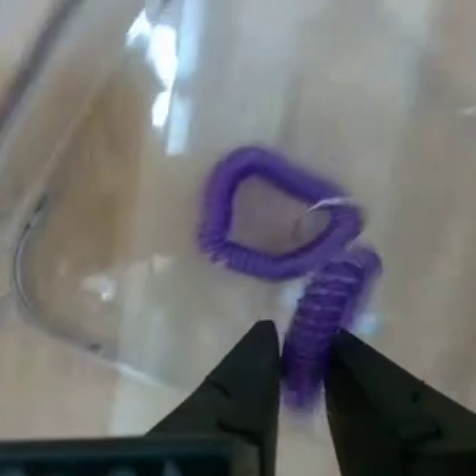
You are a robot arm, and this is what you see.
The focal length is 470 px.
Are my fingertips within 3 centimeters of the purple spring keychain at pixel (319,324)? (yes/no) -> yes
